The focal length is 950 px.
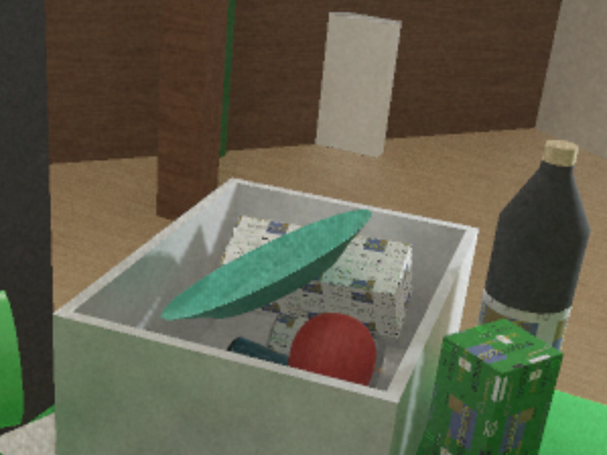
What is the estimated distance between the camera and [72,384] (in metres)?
0.810

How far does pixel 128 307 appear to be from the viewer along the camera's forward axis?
907mm

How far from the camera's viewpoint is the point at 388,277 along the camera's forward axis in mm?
971

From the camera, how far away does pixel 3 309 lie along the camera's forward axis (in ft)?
1.982

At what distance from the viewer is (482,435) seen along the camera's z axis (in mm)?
763

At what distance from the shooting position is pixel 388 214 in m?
1.085

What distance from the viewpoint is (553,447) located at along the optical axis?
97.8 centimetres
